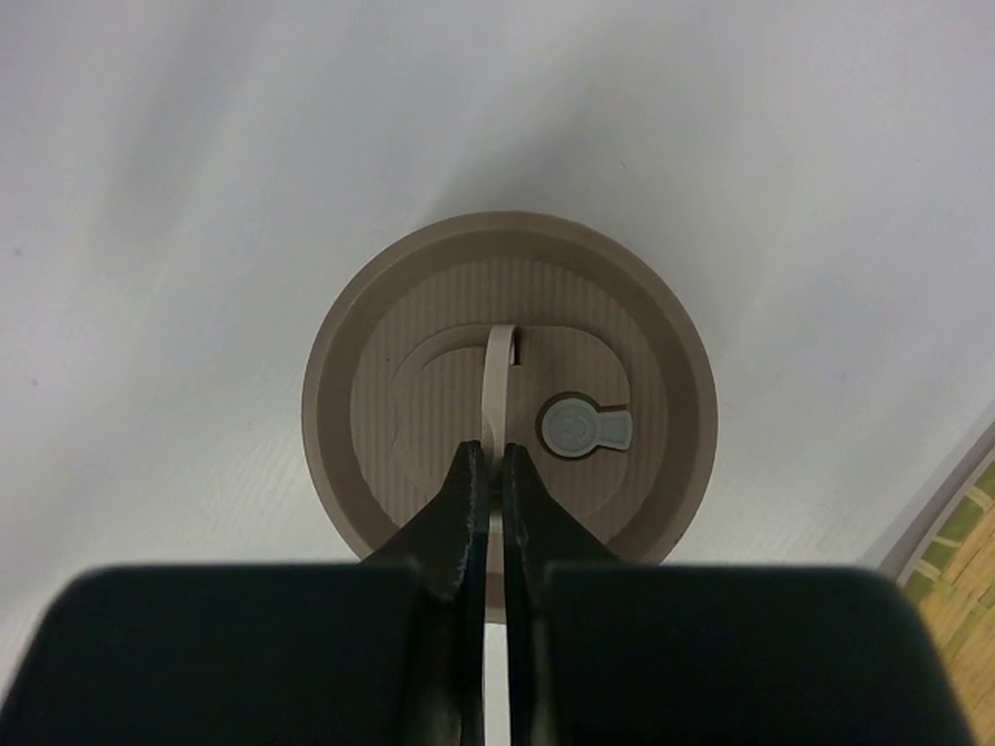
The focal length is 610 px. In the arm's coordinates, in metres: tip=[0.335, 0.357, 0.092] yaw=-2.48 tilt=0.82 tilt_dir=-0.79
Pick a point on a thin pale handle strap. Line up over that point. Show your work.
Thin pale handle strap: pixel (498, 373)
Spot straight below the gripper: (527, 419)
Gap right in the image ≈ 0.002 m
Gap up in the image ≈ 0.021 m
Image right, in the arm's axes = (cos(yaw), sin(yaw)) = (cos(-2.48), sin(-2.48)) = (-0.789, -0.614)
Image up, in the arm's axes = (-sin(yaw), cos(yaw)) = (0.614, -0.789)
Move = gap right × image right + gap up × image up = 0.002 × (-0.789, -0.614) + 0.021 × (0.614, -0.789) = (0.011, -0.018) m
Goal = tip + move = (0.335, 0.357) + (0.011, -0.018) = (0.346, 0.339) m
Distance to move = √(0.011² + (-0.018)²) = 0.021 m
Lined up already (within 0.02 m)? 0.021 ≥ 0.02, so no
